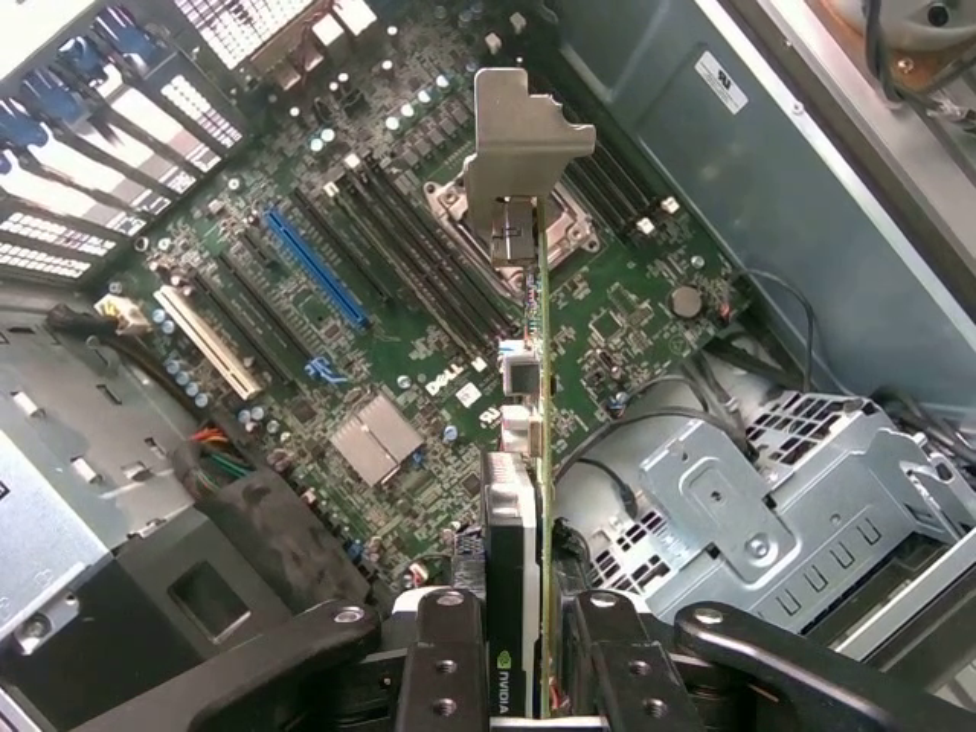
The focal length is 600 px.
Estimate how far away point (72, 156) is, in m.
0.282
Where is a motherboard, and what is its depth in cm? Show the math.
Pixel: (327, 305)
Endpoints: (266, 96), (565, 454)
Size in pixels = √((565 − 266)² + (454 − 96)²) = 466 px
True size ≈ 29.3 cm
Depth = focal length × true size / size in pixels = 600 × 29.3 / 466 = 37.7 cm
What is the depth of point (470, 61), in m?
0.380
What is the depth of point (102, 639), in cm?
23.8
